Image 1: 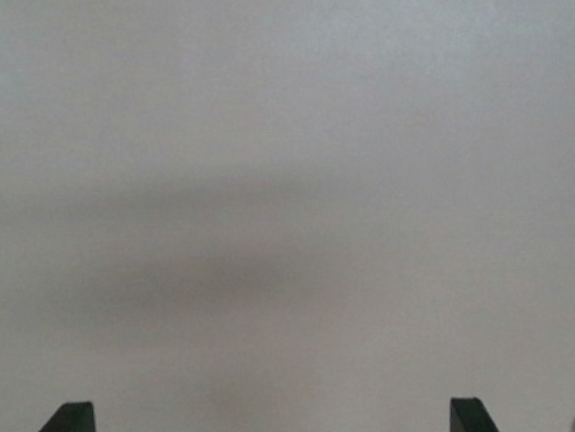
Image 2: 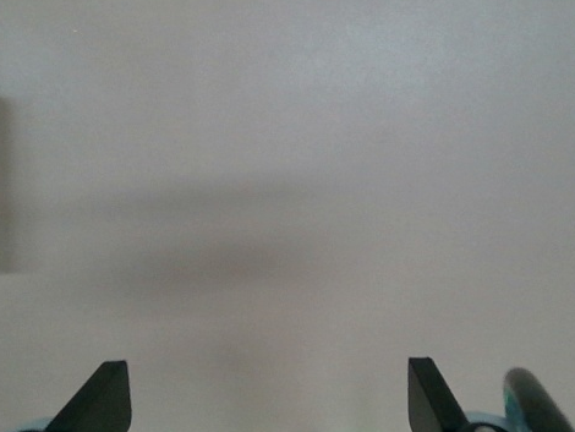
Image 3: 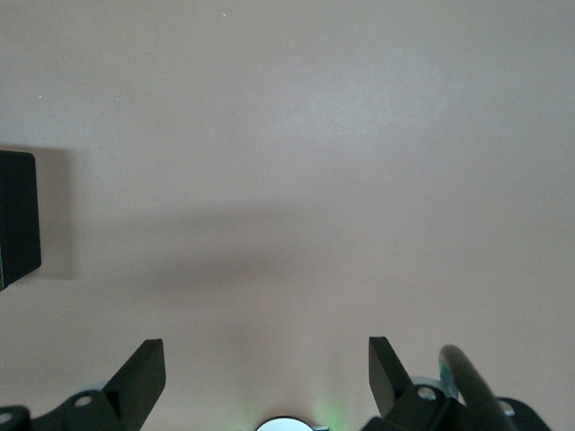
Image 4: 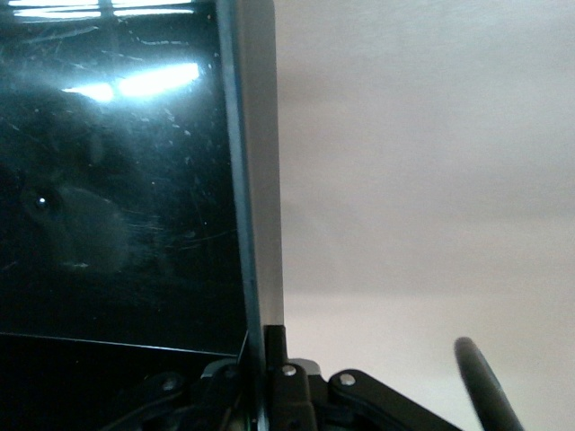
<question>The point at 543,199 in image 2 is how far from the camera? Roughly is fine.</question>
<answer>63 cm.</answer>
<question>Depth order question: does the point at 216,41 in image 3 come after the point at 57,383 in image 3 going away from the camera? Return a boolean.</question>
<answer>False</answer>
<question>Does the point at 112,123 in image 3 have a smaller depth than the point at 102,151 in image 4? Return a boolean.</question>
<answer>False</answer>
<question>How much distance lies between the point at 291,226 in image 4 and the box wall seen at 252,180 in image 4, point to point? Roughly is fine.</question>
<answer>21 cm.</answer>
